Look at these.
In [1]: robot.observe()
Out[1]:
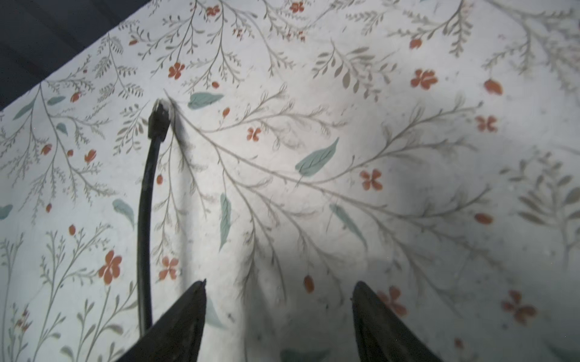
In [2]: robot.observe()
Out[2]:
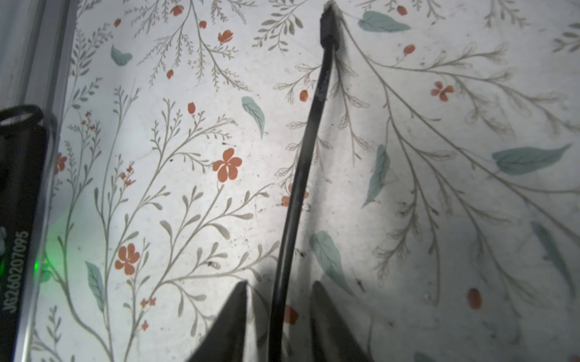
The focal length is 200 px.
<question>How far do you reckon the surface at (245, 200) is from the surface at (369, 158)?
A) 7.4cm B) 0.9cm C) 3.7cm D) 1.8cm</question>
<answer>A)</answer>
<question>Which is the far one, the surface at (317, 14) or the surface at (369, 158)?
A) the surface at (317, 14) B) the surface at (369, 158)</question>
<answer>A)</answer>
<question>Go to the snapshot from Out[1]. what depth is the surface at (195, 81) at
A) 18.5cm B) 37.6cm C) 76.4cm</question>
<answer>A)</answer>
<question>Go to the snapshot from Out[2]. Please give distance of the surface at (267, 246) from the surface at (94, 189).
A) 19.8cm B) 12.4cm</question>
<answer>B)</answer>
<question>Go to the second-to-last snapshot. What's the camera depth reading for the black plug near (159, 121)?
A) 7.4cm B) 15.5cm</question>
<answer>B)</answer>
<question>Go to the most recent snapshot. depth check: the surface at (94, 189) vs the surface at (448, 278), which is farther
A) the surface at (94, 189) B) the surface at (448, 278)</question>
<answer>A)</answer>
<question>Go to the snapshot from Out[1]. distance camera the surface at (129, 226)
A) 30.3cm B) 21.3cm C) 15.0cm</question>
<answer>C)</answer>
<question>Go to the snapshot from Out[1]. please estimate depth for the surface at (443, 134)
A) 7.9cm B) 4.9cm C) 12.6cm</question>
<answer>C)</answer>
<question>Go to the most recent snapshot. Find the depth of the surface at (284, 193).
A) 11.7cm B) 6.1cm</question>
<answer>A)</answer>
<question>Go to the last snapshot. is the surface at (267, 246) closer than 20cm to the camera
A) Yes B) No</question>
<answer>A)</answer>
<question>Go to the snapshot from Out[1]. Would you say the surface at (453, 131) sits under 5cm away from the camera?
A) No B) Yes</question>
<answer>A)</answer>
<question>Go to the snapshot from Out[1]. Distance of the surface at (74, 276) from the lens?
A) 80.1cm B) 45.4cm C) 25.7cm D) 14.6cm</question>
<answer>D)</answer>
